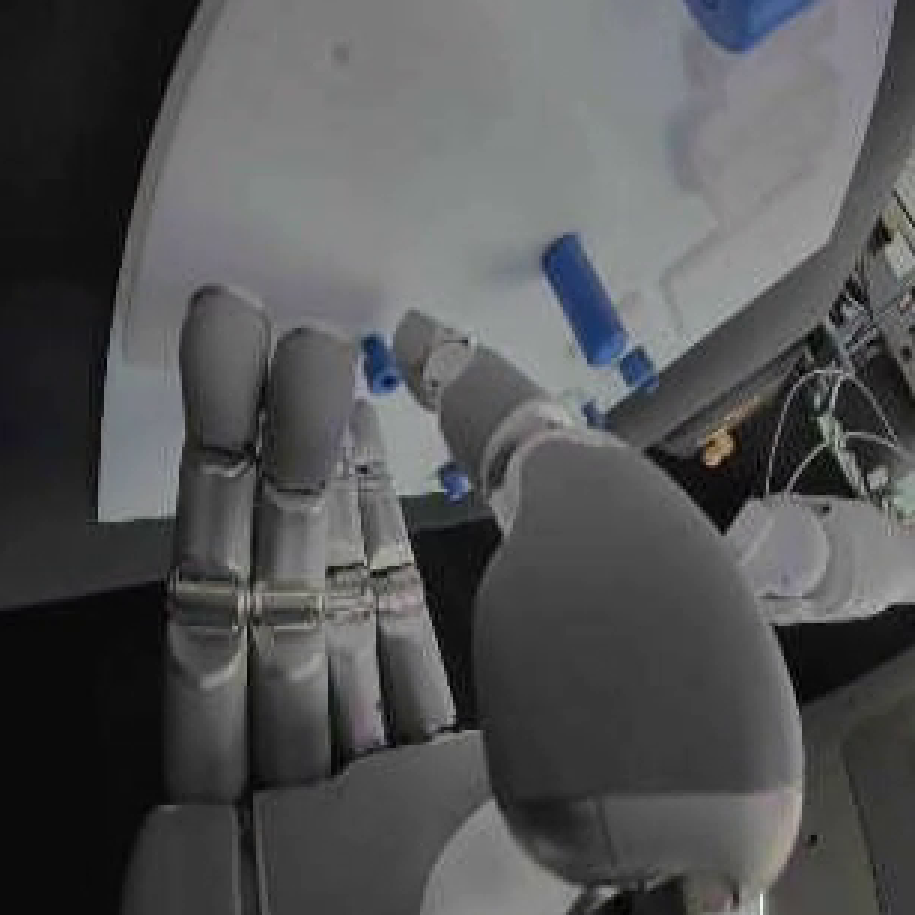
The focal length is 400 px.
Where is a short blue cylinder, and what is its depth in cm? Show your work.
Pixel: (570, 269)
Opposite edges: (558, 243), (612, 359)
Apparent size = √((612 − 558)² + (359 − 243)²) = 128 px
Actual size ≈ 3.9 cm
Distance = focal length × actual size / apparent size = 400 × 3.9 / 128 = 12.2 cm
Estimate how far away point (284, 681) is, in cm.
7.9
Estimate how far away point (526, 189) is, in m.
0.11
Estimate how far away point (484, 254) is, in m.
0.13
